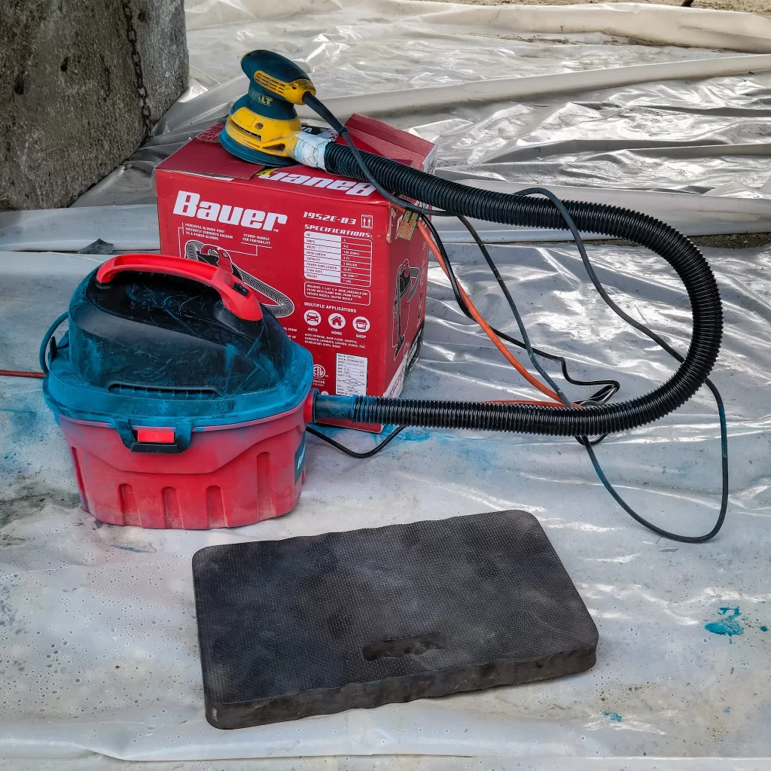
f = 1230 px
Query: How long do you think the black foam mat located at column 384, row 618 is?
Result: 0.45 metres
